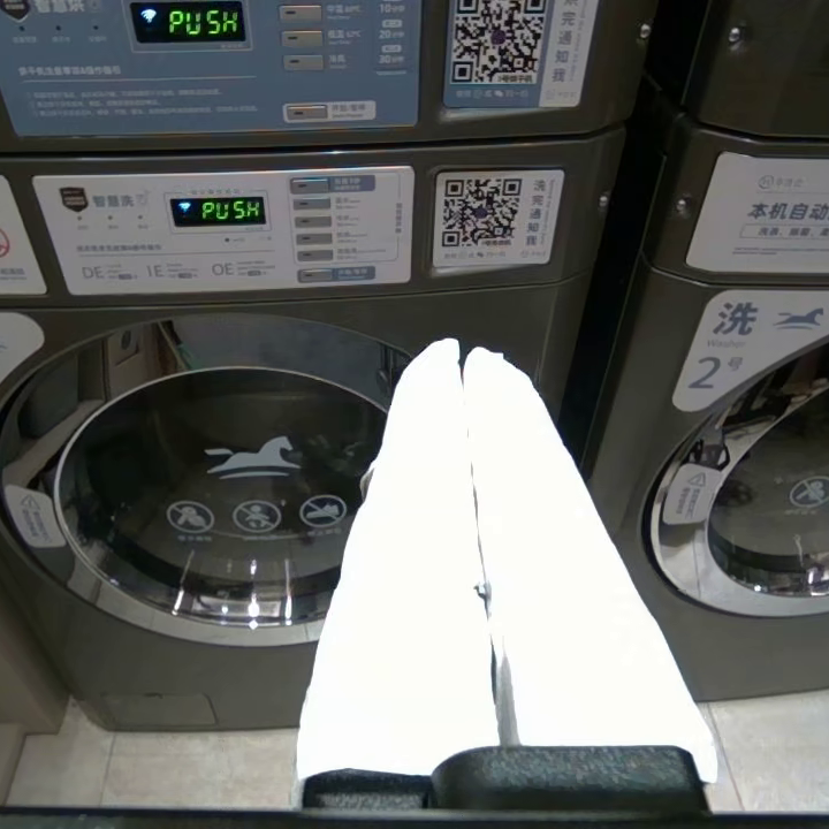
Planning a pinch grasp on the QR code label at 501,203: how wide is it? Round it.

Approximately 10 cm

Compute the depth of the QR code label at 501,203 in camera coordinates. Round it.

Approximately 60 cm

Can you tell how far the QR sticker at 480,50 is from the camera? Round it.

Approximately 51 cm

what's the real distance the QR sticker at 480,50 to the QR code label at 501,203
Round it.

Approximately 12 cm

